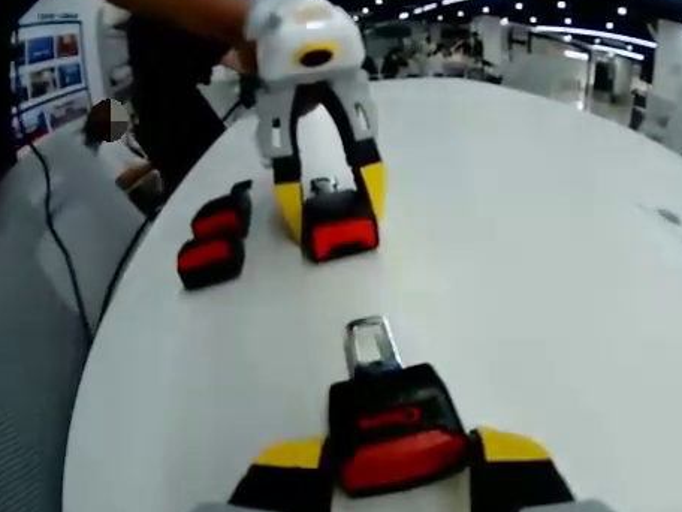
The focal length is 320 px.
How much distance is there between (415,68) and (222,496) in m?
5.411

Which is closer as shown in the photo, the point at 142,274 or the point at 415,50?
the point at 142,274

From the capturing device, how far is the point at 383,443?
0.303 feet

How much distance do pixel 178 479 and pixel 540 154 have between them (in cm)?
53.4

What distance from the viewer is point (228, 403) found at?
5.75 inches

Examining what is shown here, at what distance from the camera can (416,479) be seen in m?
0.090

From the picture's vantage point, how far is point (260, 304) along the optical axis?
20.5 cm

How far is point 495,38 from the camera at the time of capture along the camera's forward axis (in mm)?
4273

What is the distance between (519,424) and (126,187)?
1.887 m

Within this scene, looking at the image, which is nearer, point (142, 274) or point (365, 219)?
point (365, 219)

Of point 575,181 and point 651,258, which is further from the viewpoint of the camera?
point 575,181

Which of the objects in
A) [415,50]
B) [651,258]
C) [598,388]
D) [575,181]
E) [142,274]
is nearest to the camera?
[598,388]

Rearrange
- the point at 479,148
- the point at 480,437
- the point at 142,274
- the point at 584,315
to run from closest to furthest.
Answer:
the point at 480,437, the point at 584,315, the point at 142,274, the point at 479,148

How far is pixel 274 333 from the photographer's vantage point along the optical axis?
0.183 m

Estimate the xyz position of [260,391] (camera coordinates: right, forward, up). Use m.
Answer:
(-0.044, 0.150, -0.069)

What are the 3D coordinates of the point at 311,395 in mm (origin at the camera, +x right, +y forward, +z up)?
(-16, 144, -68)

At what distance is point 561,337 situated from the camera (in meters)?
0.143

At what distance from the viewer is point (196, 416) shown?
0.462ft

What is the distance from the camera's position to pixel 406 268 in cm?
21.2

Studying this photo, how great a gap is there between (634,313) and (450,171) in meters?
0.255

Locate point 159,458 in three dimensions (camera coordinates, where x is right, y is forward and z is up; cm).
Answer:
(-10.2, 12.1, -10.0)

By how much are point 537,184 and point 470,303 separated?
0.223 metres

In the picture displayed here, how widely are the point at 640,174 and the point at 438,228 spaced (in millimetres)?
446
